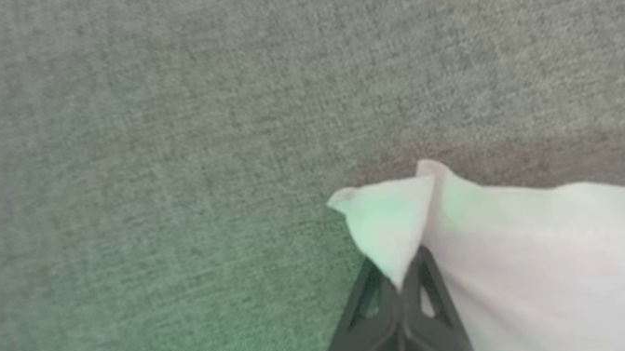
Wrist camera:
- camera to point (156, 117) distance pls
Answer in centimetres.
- roughly 11.3 cm
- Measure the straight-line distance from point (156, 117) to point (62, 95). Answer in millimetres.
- roughly 23 mm
